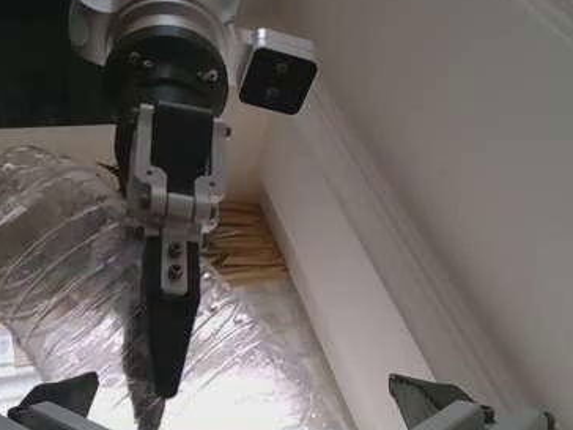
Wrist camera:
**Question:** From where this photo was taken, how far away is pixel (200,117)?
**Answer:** 25.3 cm.

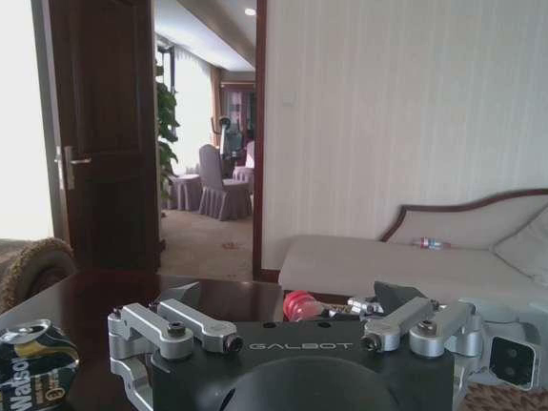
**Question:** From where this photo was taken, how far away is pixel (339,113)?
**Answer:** 253.2 cm.

